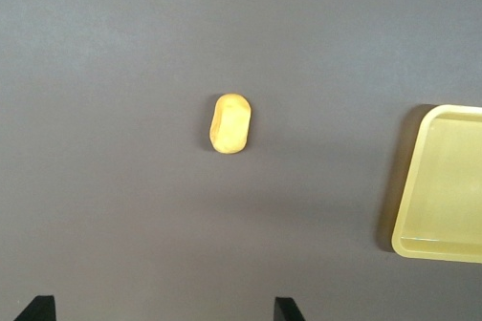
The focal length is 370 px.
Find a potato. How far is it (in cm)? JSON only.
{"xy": [230, 124], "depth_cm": 56.4}
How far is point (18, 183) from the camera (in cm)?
64.8
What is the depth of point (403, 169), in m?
0.62
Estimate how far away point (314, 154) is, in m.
0.62
